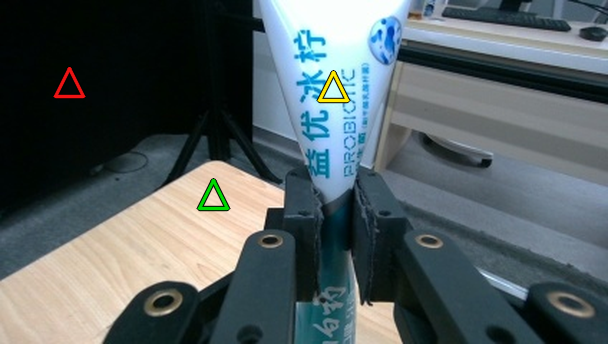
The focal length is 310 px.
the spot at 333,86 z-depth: 7.7cm
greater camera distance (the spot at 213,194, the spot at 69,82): The spot at 69,82
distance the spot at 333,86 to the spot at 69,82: 142.6cm
